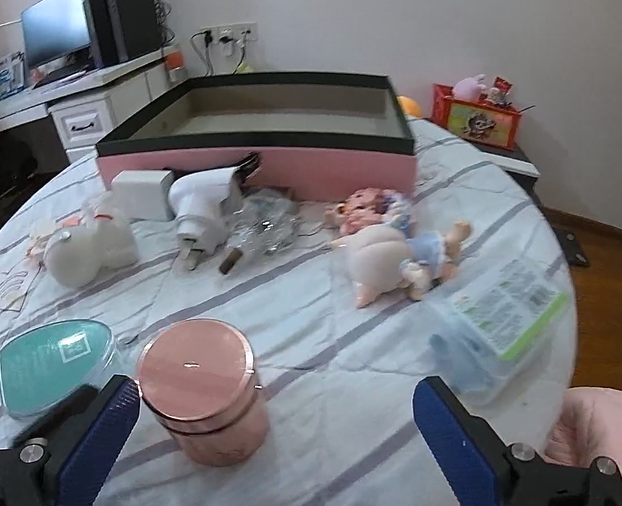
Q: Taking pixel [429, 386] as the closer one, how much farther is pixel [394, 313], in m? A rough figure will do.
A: approx. 0.09m
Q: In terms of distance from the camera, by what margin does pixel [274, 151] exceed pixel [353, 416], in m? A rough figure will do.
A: approx. 0.11m
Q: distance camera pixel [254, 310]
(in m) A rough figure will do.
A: approx. 0.20m
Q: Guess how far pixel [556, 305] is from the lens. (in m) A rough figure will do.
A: approx. 0.16m
